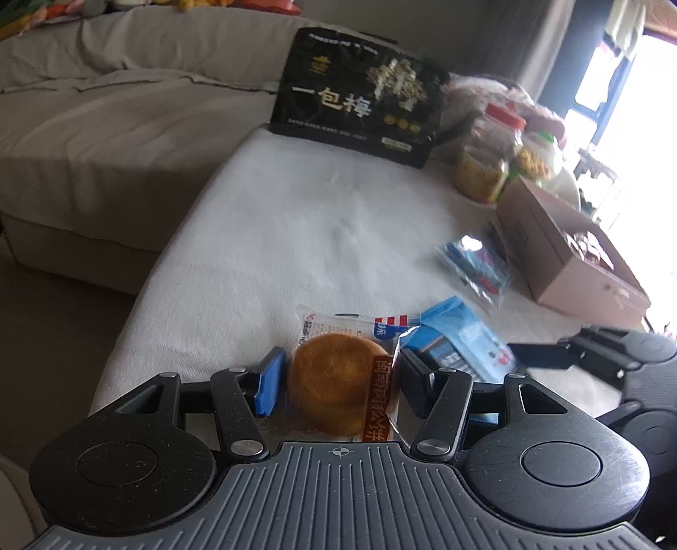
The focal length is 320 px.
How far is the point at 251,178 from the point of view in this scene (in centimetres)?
29.7

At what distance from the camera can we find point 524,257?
0.33 meters

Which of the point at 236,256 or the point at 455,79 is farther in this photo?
the point at 455,79

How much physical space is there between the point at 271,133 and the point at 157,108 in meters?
0.39

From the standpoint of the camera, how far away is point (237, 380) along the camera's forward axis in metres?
0.10

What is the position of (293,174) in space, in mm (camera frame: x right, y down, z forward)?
(-49, -111, 323)

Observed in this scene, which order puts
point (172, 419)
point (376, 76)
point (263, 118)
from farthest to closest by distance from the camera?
point (263, 118) > point (376, 76) > point (172, 419)

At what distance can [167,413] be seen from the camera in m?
0.07

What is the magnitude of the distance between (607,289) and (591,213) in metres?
2.10

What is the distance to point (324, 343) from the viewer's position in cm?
13.2

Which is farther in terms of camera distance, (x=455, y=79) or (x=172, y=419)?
(x=455, y=79)

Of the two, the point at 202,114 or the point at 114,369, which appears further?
the point at 202,114

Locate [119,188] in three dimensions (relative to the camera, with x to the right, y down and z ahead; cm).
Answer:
(-39.0, -16.0, 44.4)

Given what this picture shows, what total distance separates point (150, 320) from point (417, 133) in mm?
417

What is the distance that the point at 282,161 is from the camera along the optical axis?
0.34 meters

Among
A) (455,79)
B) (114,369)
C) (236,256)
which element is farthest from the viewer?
(455,79)

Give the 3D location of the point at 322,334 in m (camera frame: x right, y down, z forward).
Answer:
(-0.008, 0.026, 0.147)

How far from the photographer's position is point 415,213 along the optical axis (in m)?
0.34

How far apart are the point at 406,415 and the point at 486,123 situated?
422mm

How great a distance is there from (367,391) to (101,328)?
0.78 m

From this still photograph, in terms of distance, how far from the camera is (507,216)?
389 mm

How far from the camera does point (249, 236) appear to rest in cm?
23.3

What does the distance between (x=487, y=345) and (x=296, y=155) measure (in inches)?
11.69
